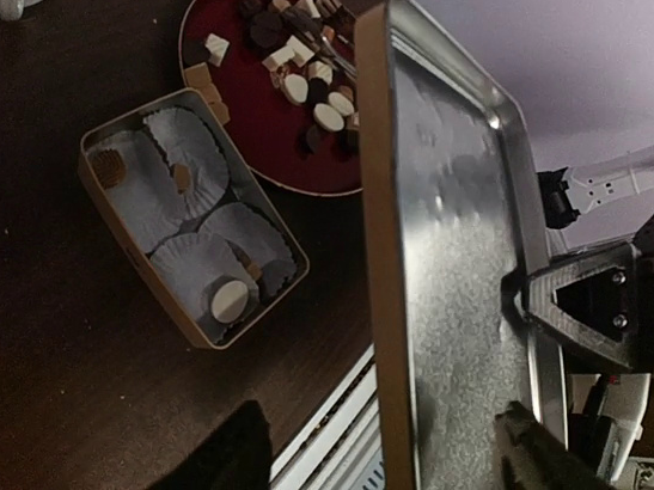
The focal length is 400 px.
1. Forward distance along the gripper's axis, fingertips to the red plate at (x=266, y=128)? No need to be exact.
34 centimeters
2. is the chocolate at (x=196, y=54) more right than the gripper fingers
no
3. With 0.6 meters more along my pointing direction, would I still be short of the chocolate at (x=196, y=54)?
no
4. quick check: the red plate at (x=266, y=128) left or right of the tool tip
left
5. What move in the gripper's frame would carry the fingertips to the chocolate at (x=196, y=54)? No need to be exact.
left by 18 centimeters, up by 9 centimeters, forward by 31 centimeters
